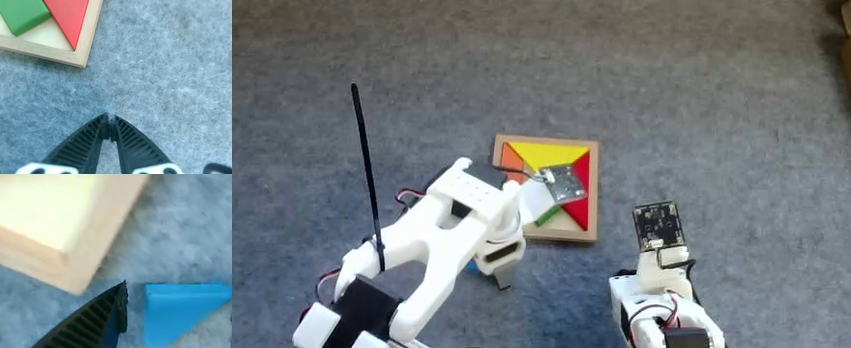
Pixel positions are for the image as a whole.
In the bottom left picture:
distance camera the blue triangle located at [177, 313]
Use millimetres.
Around 121mm.
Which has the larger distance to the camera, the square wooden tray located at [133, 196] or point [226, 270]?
Point [226, 270].
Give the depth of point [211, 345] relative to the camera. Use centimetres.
Around 14.0cm.
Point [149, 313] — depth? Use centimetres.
Around 12.2cm.
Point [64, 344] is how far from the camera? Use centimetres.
Around 9.5cm.
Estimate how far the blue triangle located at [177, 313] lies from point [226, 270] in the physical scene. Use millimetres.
Around 26mm.
